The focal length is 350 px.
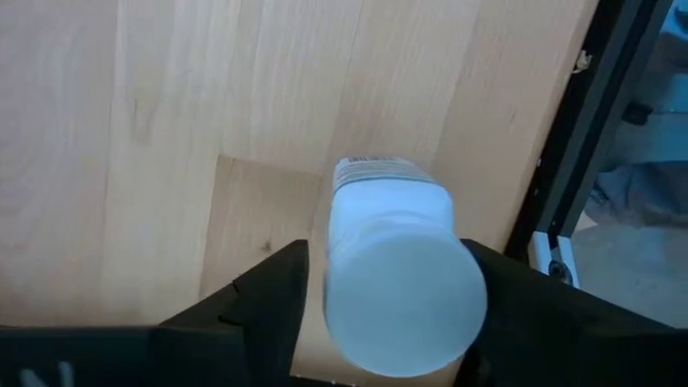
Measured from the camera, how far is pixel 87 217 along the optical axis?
0.156 m

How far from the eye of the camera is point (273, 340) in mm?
71

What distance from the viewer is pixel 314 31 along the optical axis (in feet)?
0.463

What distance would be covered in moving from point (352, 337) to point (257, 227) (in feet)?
0.315

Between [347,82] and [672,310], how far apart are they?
157.2 cm

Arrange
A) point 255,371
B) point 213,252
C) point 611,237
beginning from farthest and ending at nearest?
point 611,237 > point 213,252 > point 255,371

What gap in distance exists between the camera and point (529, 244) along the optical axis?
17.1cm

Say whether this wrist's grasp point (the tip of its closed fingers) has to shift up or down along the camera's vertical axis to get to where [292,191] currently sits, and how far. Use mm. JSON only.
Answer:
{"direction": "up", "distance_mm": 21}

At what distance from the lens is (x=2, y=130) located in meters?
0.143

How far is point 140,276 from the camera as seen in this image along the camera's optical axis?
0.166 meters

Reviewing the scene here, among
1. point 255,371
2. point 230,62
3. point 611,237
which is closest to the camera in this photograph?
point 255,371

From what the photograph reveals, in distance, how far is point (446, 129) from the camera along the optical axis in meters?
0.157

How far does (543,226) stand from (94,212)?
0.211 metres

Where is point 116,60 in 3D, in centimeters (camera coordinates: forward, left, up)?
(13.9, 9.3, 5.5)

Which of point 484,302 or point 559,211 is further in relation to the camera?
point 559,211

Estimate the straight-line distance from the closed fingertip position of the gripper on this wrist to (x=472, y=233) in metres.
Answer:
0.082

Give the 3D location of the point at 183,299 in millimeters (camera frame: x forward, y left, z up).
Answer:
(171, 81, -51)

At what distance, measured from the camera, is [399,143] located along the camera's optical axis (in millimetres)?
157

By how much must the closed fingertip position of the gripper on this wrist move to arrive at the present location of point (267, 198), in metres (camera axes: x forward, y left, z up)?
(0.050, 0.047, 0.018)

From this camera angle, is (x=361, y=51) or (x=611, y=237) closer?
(x=361, y=51)

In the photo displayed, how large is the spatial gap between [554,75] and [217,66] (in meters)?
0.146

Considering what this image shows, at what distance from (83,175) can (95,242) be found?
0.032m

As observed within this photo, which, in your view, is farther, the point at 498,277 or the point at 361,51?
the point at 361,51

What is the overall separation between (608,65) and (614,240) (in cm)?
120.3

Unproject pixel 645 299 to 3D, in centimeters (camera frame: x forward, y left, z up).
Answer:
(115.7, -100.3, -34.9)

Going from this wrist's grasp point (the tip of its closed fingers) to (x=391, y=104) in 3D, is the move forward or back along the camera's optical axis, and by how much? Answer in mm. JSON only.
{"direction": "forward", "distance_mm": 42}

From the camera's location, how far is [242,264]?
0.168 metres
